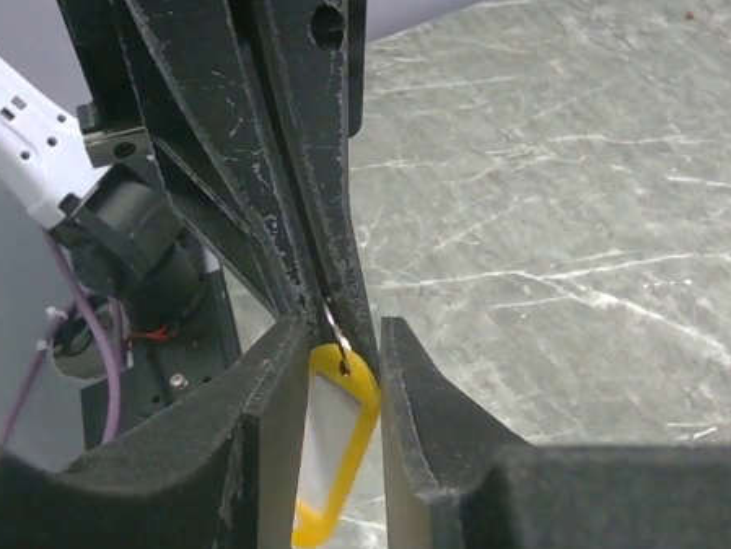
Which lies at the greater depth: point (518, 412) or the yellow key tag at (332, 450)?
Point (518, 412).
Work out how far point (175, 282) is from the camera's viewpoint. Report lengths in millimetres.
537 mm.
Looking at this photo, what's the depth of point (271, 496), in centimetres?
9.1 cm.
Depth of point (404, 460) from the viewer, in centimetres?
7.7 cm.
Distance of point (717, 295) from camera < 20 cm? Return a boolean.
False
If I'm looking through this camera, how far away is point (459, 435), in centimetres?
8.4 cm.
